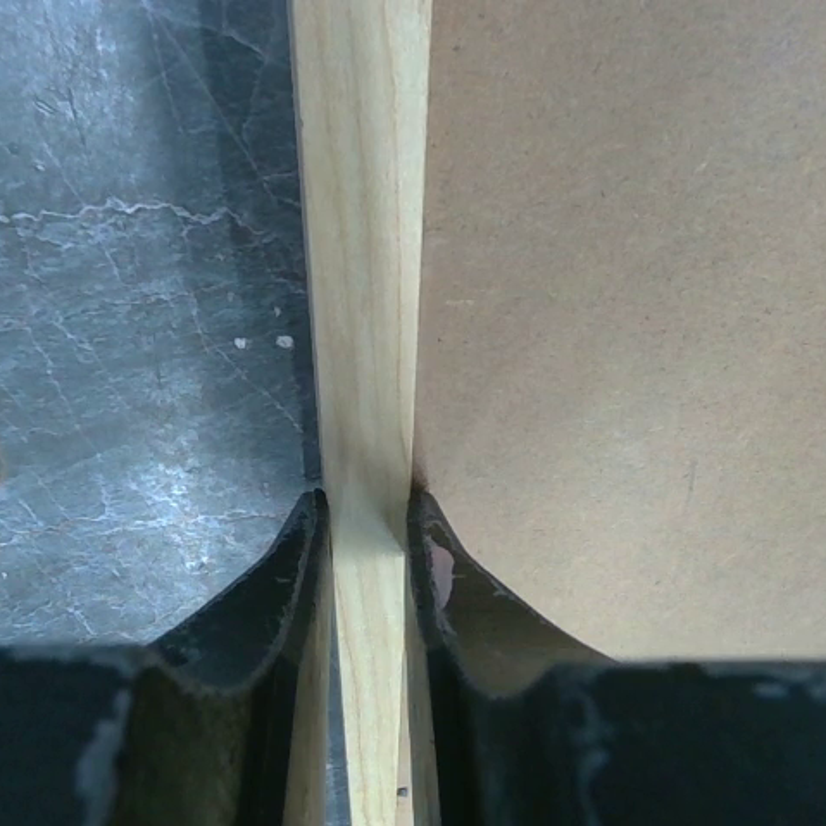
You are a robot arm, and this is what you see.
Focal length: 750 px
(1) how far in front of the tool tip is the wooden strip at x=359, y=38, along the approach
Report lengths in mm.
Solution: 13 millimetres
